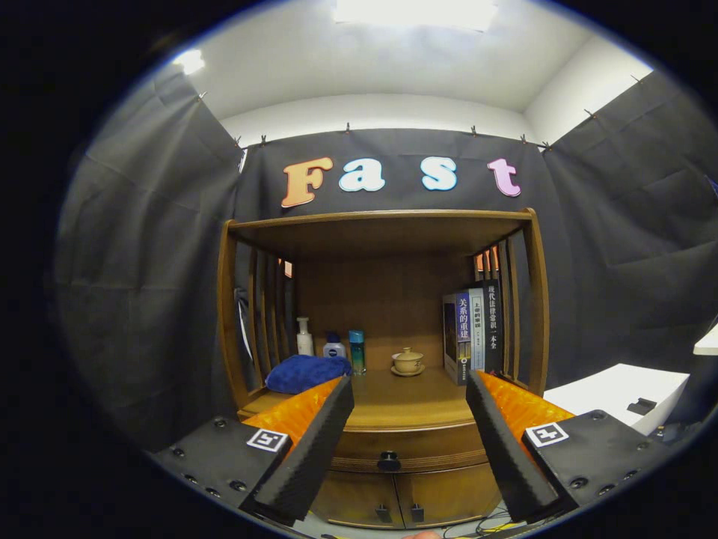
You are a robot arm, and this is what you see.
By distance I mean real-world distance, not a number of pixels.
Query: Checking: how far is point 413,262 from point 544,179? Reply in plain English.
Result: The distance separating point 413,262 and point 544,179 is roughly 127.1 cm.
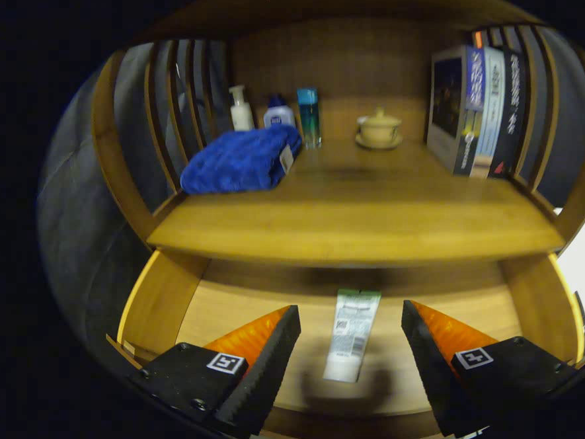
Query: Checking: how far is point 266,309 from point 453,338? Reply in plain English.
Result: The distance separating point 266,309 and point 453,338 is roughly 25.1 cm.
